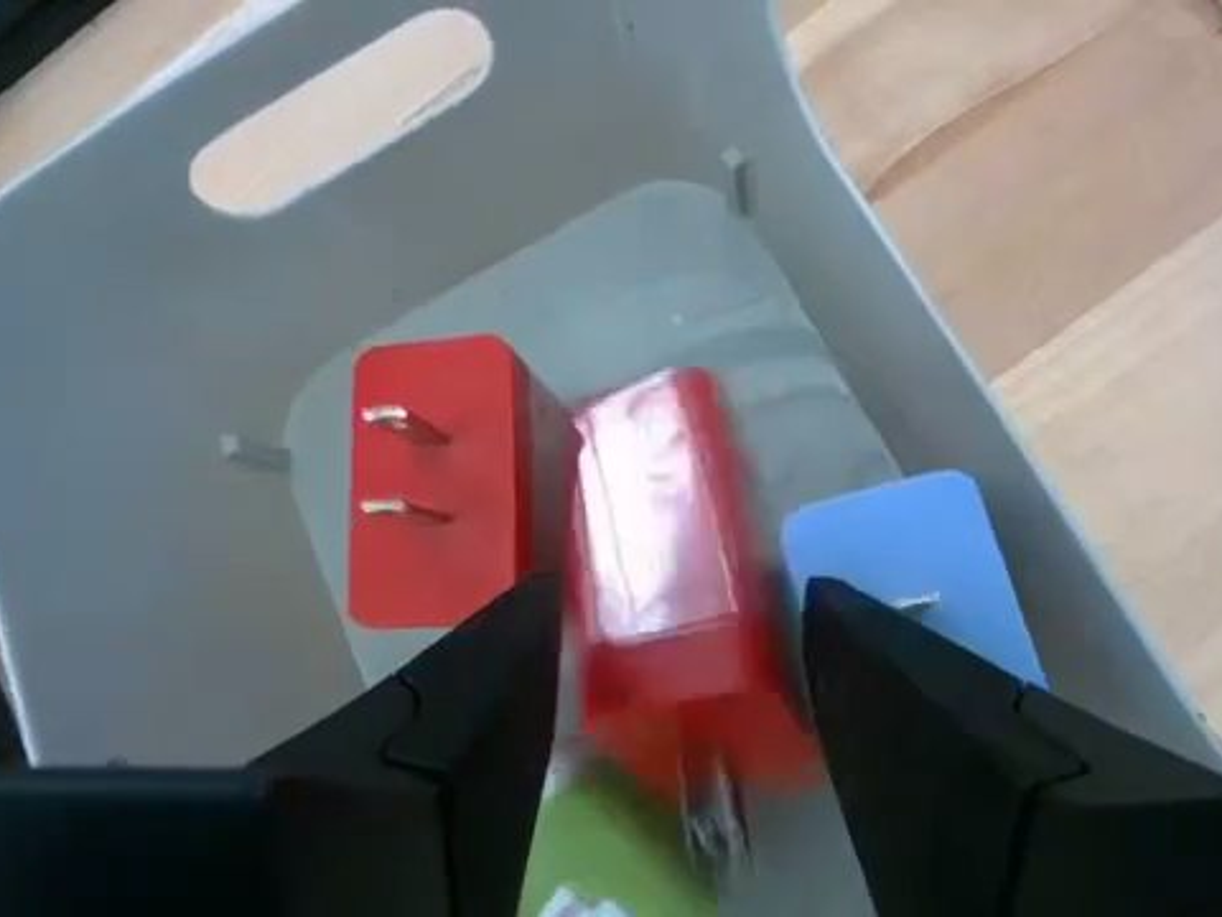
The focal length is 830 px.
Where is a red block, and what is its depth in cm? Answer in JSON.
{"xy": [479, 475], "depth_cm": 12.5}
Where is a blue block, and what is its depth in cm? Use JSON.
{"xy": [897, 538], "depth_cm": 10.8}
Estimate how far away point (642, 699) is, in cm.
11.8
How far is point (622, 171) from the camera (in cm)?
18.4
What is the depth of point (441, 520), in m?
0.125
